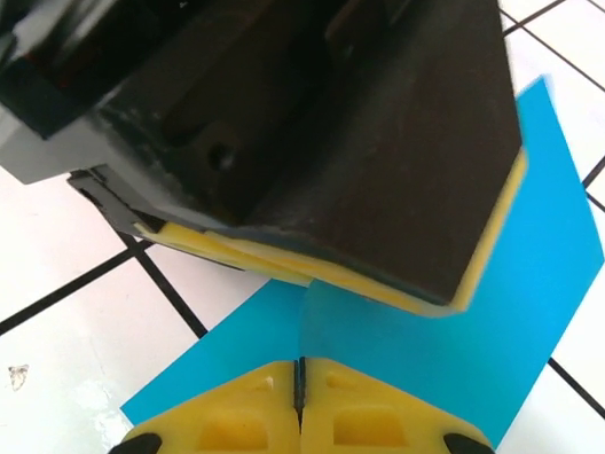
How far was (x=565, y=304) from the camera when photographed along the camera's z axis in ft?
0.643

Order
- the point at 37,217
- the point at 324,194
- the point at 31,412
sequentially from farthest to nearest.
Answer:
1. the point at 37,217
2. the point at 31,412
3. the point at 324,194

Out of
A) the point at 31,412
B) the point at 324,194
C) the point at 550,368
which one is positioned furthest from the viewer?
the point at 550,368

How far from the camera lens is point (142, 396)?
0.138 metres

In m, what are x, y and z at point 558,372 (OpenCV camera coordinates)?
(0.101, 0.057, 0.181)

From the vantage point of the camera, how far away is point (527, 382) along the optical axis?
17.3cm

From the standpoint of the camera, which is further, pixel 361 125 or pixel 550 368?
pixel 550 368

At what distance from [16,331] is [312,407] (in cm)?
11.2

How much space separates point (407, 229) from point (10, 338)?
0.435 ft

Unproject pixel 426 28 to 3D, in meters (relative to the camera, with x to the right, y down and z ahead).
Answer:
(0.018, -0.028, 0.064)

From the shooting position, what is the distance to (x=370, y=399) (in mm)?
74

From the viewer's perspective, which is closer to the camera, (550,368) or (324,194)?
(324,194)

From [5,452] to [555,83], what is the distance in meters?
0.330

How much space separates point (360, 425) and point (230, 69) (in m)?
0.057

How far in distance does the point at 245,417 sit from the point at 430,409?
1.13 inches

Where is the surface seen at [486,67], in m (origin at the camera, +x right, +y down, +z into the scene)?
(0.029, -0.025, 0.071)

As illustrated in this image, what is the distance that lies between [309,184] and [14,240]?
0.139m

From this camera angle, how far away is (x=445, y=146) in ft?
0.215

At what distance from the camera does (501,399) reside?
0.542 feet

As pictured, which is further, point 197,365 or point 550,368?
point 550,368

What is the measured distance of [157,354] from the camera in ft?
0.477

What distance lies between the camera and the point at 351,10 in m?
0.058

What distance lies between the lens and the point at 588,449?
0.167 metres
